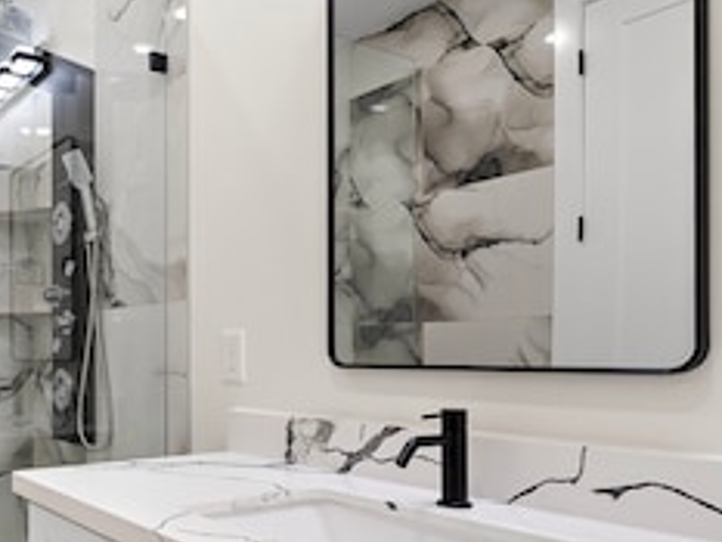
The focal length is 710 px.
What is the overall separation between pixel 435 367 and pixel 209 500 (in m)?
0.44

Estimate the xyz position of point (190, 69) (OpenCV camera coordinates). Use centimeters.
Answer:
(-43, -49, 176)

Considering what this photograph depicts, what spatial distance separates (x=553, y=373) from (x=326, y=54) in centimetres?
72

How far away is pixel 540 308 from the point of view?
1.18 m

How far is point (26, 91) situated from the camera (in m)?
1.94

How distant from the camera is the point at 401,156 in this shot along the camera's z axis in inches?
52.9

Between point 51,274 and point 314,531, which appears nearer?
point 314,531

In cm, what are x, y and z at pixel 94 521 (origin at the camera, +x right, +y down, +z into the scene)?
(-37, 36, 92)

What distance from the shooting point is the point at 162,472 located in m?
1.26

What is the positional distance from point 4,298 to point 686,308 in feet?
5.26

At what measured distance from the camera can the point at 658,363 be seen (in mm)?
1062

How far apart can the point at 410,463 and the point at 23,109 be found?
1.48 meters

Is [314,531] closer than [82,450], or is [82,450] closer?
[314,531]

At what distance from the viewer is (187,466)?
1351mm

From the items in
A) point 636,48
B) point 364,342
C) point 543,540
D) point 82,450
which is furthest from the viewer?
point 82,450

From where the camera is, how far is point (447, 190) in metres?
1.29

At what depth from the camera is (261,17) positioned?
1.61m

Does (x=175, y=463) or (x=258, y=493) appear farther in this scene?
(x=175, y=463)

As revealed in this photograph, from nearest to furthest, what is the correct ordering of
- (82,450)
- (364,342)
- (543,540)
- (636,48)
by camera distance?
(543,540) < (636,48) < (364,342) < (82,450)

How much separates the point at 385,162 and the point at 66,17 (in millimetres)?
1177

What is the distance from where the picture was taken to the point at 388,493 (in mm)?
1168

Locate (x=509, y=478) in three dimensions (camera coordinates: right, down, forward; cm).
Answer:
(19, 31, 114)

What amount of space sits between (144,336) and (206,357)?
0.24 metres
